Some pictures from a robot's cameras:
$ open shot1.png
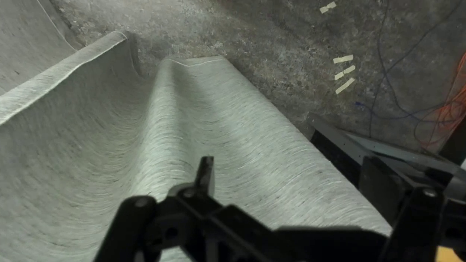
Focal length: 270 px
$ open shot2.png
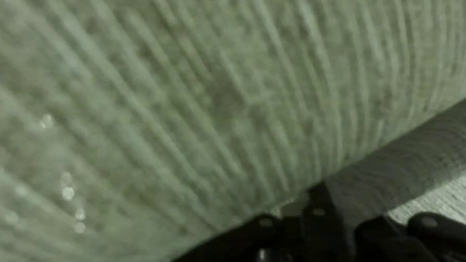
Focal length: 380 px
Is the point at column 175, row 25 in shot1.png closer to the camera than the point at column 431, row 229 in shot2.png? No.
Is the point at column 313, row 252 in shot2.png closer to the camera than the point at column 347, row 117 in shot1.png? Yes.
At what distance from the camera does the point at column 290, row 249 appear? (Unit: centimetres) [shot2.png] Approx. 12.0 cm.
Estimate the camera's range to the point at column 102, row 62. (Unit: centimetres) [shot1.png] Approx. 64.0 cm.
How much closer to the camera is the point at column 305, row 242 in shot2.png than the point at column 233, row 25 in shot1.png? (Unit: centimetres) 108.1 cm.
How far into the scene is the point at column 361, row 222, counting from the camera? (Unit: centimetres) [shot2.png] Approx. 11.9 cm.
